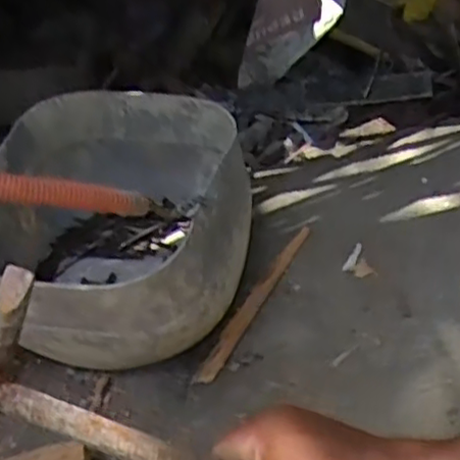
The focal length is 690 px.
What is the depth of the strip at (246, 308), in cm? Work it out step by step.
Endpoints: (302, 228), (201, 384)
Real size ≈ 22.1 cm
Size in the image = √((302 − 201)² + (384 − 228)²) = 186 px
Depth = focal length × real size ÷ size in the image = 690 × 22.1 ÷ 186 = 82.0 cm
